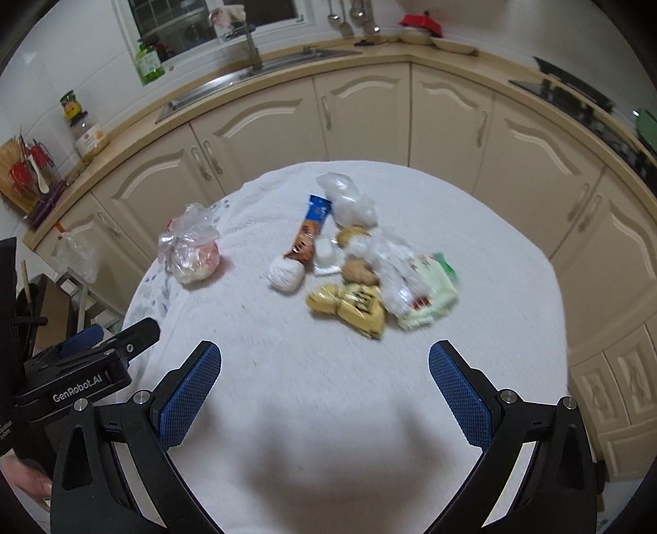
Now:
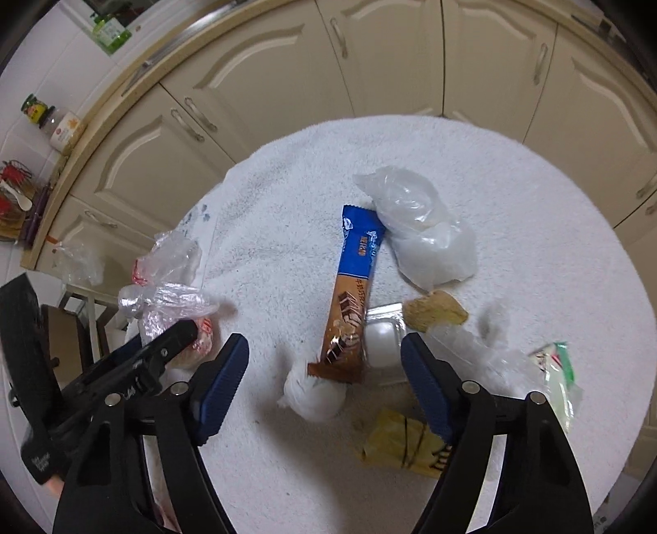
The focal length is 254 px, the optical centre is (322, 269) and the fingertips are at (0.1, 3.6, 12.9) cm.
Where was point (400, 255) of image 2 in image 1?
[334, 208]
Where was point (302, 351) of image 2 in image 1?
[279, 255]
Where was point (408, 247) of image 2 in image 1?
[337, 202]
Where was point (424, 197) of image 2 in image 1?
[345, 181]
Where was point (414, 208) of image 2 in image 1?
[340, 186]
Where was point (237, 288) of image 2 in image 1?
[244, 236]
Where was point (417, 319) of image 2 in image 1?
[342, 236]
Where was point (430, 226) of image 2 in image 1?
[347, 193]
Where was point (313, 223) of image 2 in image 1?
[293, 206]
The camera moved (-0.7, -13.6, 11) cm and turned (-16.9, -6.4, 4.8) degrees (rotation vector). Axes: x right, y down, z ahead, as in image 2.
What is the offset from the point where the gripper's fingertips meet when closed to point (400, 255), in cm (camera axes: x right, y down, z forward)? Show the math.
Match in image 1: (334, 208)
Lens distortion: small
With the camera's turn undone = (334, 208) rotated by (16.9, 6.4, -4.8) degrees = (357, 116)
Shift in y = 116 - 255 = -139 px
Pixels from centre = 116 - 269 = -153 px
Depth = (focal length * move down - pixels from centre * move ahead) / shift = (254 * (-13.6) - (-153) * 11) / (-139) = (-3454.4 - (-1683)) / (-139) = -1771.4 / (-139) = 12.7 cm
Right of the camera ≈ 4.1 cm
Down from the camera ≈ -0.7 cm
From the fingertips = (right, down, depth) - fingertips = (4.1, -0.7, 12.7) - (0.1, 3.6, 12.9) = (4.0, -4.3, -0.2) cm
Between the fingers? no
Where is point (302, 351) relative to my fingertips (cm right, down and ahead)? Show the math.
Match in image 1: (279, 255)
Lens distortion: small
With the camera's turn undone = (279, 255) rotated by (16.9, 6.4, -4.8) degrees = (302, 180)
Shift in y = 180 - 351 = -171 px
Pixels from centre = 180 - 269 = -89 px
Depth = (focal length * move down - pixels from centre * move ahead) / shift = (254 * (-13.6) - (-89) * 11) / (-171) = (-3454.4 - (-979)) / (-171) = -2475.4 / (-171) = 14.5 cm
Right of the camera ≈ -1.2 cm
Down from the camera ≈ 4.9 cm
From the fingertips = (right, down, depth) - fingertips = (-1.2, 4.9, 14.5) - (0.1, 3.6, 12.9) = (-1.3, 1.3, 1.6) cm
Between the fingers? maybe
